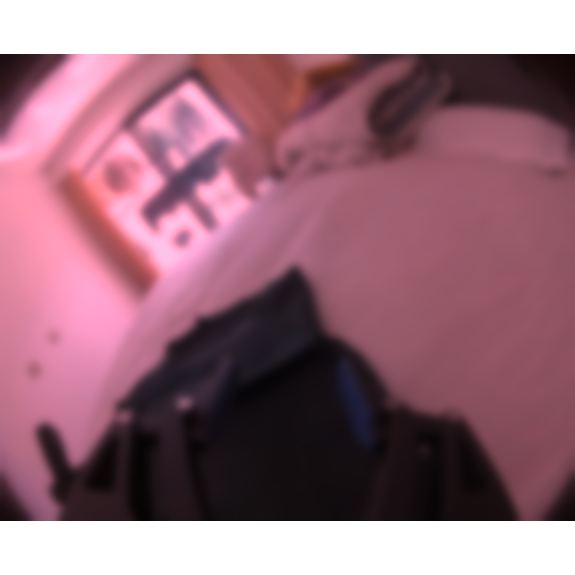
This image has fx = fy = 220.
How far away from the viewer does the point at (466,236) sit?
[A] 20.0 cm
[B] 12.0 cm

A

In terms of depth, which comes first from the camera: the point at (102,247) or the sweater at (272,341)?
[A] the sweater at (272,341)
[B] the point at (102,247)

A

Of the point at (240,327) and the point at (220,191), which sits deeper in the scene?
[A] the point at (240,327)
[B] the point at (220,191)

B

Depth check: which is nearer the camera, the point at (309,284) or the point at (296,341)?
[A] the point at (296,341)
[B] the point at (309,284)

A

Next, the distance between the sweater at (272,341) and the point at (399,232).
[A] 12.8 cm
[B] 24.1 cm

B

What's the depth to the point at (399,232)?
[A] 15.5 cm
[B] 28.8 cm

B

